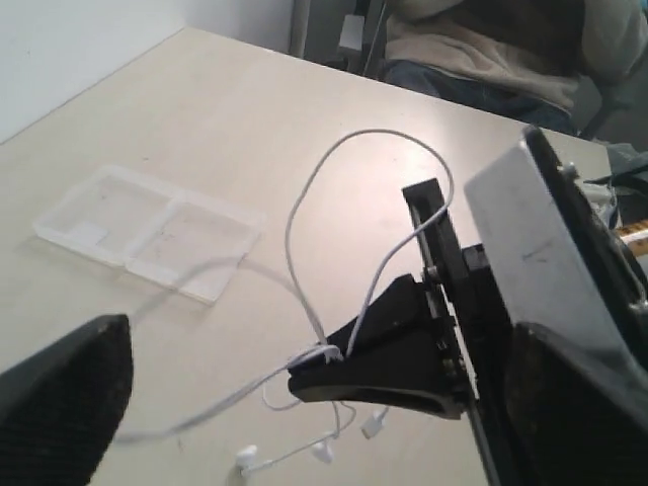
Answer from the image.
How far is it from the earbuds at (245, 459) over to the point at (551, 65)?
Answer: 95.9 centimetres
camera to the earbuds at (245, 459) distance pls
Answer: 34.3 centimetres
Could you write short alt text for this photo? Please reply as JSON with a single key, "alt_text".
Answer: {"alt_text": "Black robot gripper holding a tangled white cord over a light-coloured table"}
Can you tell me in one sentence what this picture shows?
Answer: A black robot gripper holds a looped white cable above a pale tabletop, with a clear plastic case lying nearby and a person sitting at the far side.
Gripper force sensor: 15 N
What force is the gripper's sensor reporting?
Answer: The gripper's force sensor reads 15 N.
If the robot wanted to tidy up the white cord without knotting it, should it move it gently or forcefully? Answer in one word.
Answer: Gently
